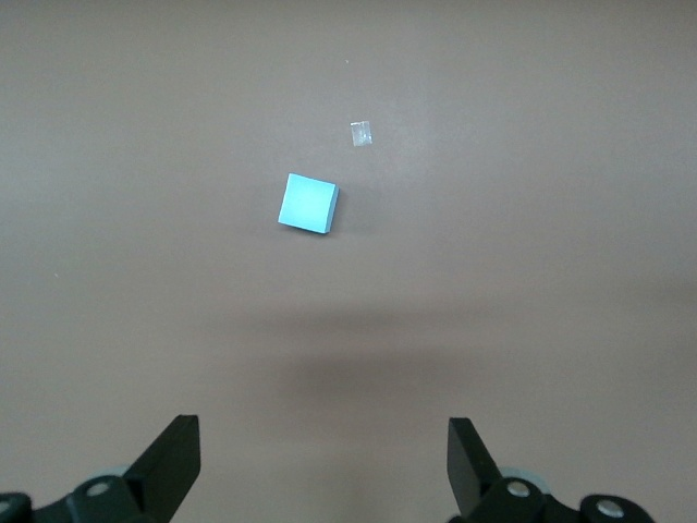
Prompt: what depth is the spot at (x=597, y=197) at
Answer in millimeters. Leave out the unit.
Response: 547

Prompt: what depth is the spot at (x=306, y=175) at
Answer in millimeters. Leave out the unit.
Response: 562

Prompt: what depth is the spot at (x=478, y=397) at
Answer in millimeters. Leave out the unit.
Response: 590

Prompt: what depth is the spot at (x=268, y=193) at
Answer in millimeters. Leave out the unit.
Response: 568

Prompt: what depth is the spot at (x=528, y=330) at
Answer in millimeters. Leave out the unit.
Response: 575

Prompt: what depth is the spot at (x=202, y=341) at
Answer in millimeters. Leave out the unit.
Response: 600

